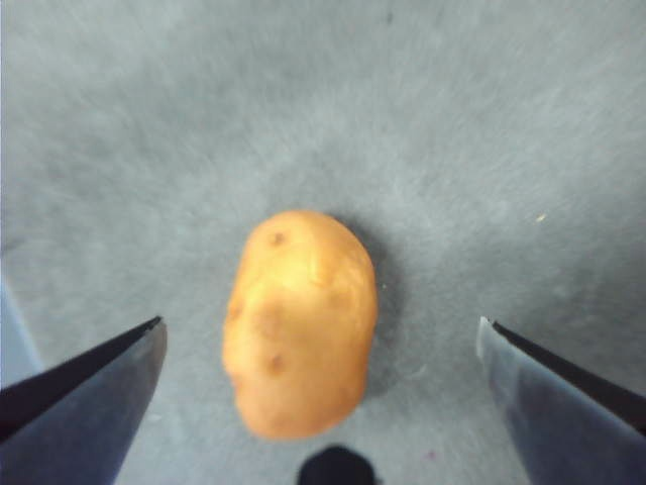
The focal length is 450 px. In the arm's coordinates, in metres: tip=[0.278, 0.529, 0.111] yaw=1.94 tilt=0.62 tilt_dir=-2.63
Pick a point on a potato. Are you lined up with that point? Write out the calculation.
Potato: at (301, 323)
Going straight down, the gripper lands at: (340, 334)
Error right in the image ≈ -0.015 m
Error up in the image ≈ 0.004 m
Image right, in the arm's axes = (cos(yaw), sin(yaw)) = (cos(1.94), sin(1.94)) = (-0.361, 0.933)
Image up, in the arm's axes = (-sin(yaw), cos(yaw)) = (-0.933, -0.361)
Move = error right · image right + error up · image up = -0.015 · (-0.361, 0.933) + 0.004 · (-0.933, -0.361) = (0.002, -0.015) m
Goal = tip + move = (0.278, 0.529) + (0.002, -0.015) = (0.280, 0.514) m
Distance to move = √(0.002² + (-0.015)²) = 0.015 m
Lined up (within 0.02 m)? 0.015 < 0.02, so yes
